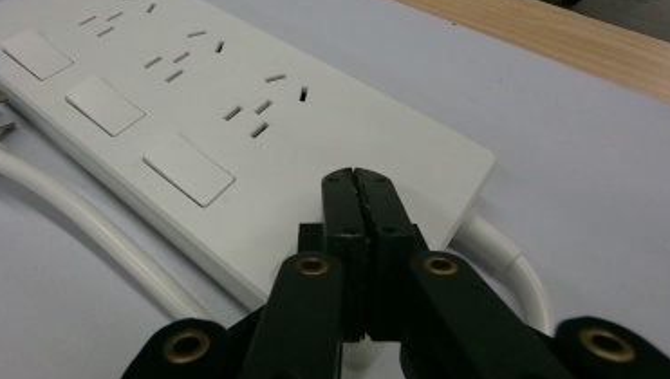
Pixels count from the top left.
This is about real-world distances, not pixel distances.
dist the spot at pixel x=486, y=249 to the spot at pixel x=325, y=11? It comes to 0.155 m.
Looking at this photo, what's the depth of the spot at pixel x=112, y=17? Roughly 0.160 m from the viewpoint.
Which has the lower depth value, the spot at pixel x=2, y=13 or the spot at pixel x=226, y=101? Should be the spot at pixel x=226, y=101.
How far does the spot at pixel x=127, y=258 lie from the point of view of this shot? About 0.111 m from the camera.
